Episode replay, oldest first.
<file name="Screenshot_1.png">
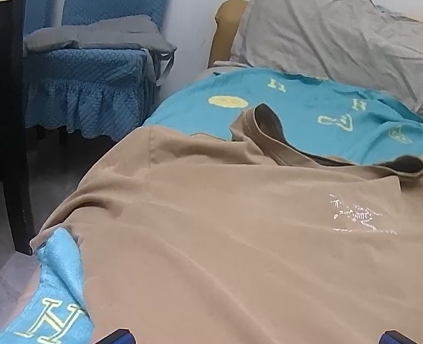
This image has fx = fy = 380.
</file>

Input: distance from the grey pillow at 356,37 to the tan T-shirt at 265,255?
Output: 83.9 centimeters
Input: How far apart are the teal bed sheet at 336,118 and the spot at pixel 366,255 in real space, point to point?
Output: 42.6 centimeters
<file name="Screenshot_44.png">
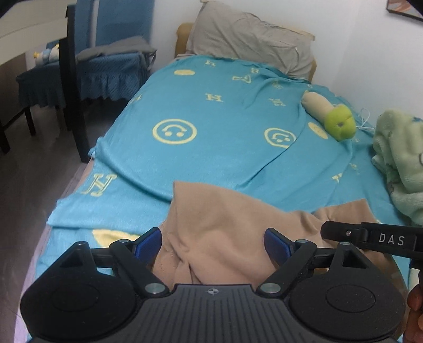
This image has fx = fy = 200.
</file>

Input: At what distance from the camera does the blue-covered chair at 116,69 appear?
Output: 69.9 centimeters
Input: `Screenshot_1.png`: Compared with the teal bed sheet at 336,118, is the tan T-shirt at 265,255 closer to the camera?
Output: yes
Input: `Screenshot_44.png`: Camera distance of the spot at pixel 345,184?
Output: 31.4 centimeters
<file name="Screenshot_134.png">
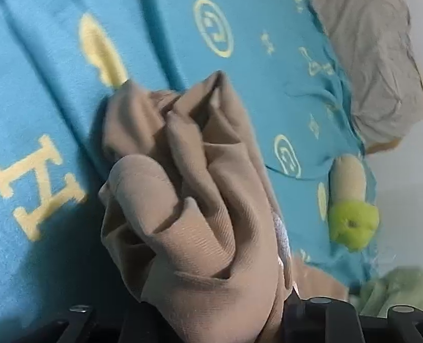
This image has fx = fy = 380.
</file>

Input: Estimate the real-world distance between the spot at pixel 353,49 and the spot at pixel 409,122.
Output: 35.5 centimeters
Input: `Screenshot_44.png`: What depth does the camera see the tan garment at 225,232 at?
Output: 14.5 centimeters
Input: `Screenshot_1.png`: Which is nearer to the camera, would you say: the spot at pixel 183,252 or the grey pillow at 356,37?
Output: the spot at pixel 183,252
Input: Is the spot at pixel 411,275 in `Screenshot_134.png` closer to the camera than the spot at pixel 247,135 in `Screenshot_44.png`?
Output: no
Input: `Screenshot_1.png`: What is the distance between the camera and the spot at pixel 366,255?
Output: 29.4 centimeters
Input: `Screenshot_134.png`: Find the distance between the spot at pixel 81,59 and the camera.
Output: 21.4 centimeters
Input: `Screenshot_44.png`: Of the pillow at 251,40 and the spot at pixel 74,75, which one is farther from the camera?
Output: the pillow at 251,40
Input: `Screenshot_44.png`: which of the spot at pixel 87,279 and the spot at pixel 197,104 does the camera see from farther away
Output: the spot at pixel 197,104
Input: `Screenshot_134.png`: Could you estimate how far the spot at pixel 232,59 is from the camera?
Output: 43.8 centimeters
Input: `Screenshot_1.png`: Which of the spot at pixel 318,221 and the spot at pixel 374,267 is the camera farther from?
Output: the spot at pixel 318,221
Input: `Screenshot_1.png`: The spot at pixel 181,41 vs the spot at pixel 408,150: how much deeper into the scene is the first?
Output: 60.1 centimeters
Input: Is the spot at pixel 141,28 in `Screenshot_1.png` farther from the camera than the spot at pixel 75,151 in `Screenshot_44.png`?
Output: yes
